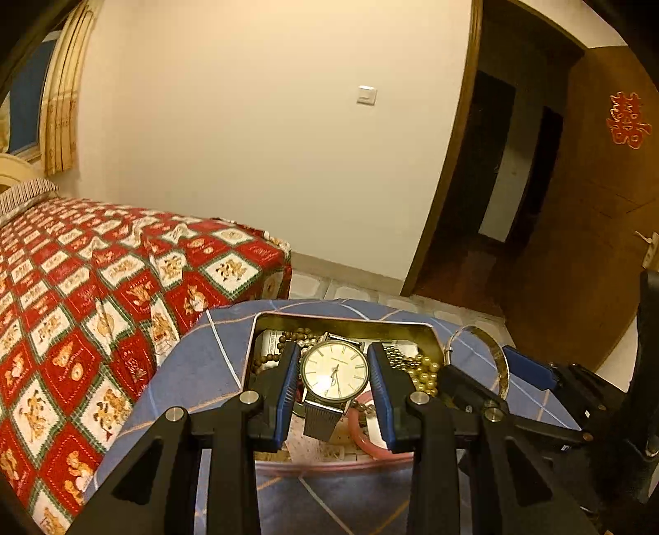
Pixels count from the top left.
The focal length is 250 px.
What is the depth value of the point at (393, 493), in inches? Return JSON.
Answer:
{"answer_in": 6.2}
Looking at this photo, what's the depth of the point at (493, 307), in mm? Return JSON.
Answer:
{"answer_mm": 1588}
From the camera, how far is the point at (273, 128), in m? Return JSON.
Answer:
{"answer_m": 1.117}
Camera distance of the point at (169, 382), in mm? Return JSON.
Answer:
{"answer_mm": 197}
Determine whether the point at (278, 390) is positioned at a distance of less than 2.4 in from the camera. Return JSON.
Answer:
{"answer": false}
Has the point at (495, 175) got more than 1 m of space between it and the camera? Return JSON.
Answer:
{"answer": true}
